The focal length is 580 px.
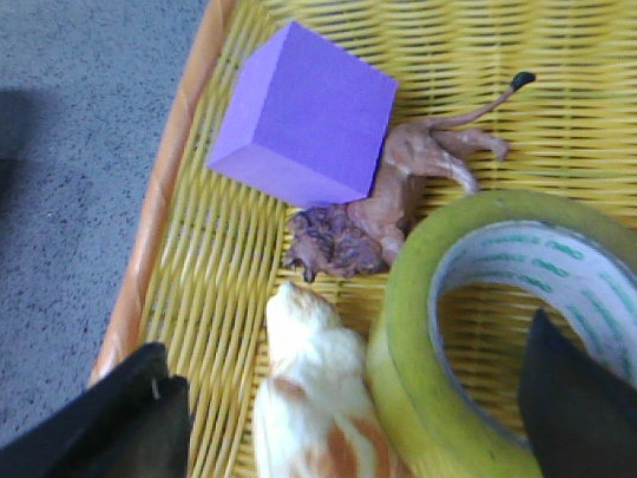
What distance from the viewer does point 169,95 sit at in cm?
39.2

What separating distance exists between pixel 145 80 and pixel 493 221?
0.286m

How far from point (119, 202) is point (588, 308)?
0.277 m

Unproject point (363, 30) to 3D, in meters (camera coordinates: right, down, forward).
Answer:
(0.024, -0.111, 0.305)

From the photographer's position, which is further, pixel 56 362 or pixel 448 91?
pixel 56 362

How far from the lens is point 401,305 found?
0.198 metres

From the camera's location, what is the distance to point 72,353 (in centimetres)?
34.1

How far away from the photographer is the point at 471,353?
255 millimetres

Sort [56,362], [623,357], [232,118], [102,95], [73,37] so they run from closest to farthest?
[623,357], [232,118], [56,362], [102,95], [73,37]

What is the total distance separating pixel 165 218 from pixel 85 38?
23.7cm

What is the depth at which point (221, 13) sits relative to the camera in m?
0.293

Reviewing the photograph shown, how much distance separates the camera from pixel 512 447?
6.81 inches

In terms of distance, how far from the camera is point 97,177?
0.386 meters

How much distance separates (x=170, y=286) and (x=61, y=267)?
0.410ft

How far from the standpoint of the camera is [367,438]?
204mm

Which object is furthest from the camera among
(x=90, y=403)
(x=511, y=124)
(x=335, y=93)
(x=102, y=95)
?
(x=102, y=95)

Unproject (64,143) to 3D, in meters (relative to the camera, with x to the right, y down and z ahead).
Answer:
(-0.175, -0.066, 0.407)

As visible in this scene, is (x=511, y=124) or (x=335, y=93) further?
(x=511, y=124)

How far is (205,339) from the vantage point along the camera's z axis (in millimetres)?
285

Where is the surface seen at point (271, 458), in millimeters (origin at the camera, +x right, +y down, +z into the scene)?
(-15, 71, 192)

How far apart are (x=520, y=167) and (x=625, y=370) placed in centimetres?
11.7

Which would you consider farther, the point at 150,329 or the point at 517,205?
the point at 150,329

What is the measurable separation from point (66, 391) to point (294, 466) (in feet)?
0.644
